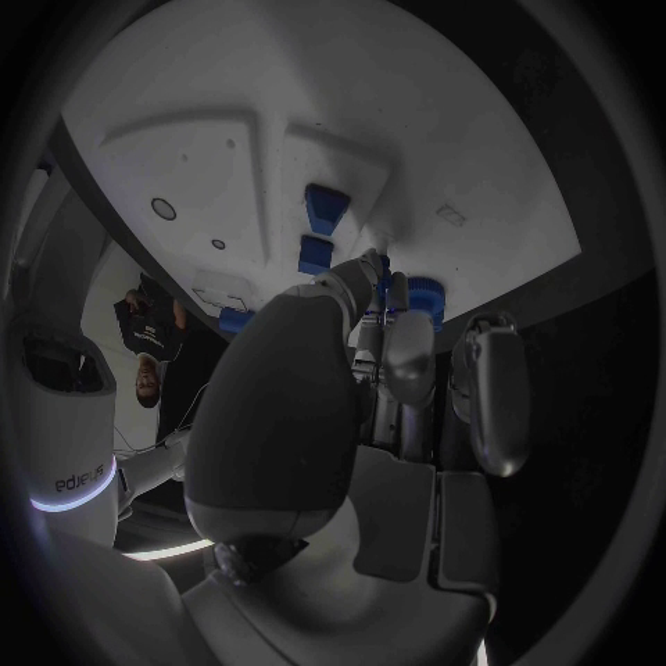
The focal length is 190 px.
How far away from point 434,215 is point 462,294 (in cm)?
10.0

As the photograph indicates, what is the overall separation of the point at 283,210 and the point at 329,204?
3.2 centimetres

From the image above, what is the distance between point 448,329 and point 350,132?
0.866 ft

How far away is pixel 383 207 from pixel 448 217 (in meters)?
0.042

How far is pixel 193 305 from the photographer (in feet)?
1.057

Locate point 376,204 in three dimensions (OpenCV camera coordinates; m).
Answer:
(0.025, -0.062, 0.100)

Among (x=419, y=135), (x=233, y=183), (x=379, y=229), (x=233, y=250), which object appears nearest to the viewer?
(x=419, y=135)

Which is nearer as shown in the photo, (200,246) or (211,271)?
(200,246)

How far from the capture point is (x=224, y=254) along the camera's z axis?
0.144 metres

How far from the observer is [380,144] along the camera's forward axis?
0.069 m

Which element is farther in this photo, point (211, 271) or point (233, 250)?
point (211, 271)

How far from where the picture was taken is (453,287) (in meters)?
0.158

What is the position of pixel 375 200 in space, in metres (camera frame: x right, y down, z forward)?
(0.021, -0.057, 0.088)

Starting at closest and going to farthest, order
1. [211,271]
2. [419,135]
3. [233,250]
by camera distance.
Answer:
[419,135] < [233,250] < [211,271]

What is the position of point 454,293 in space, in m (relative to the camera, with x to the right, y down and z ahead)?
(0.122, -0.033, 0.166)

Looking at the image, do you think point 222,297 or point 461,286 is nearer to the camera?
point 461,286

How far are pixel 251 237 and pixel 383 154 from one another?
10.0cm

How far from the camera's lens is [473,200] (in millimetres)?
79

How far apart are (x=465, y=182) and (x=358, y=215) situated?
0.063m

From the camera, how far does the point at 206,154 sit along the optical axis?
65mm

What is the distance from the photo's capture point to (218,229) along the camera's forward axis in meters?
0.115

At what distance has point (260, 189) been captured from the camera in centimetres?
9.4

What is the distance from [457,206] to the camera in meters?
0.086
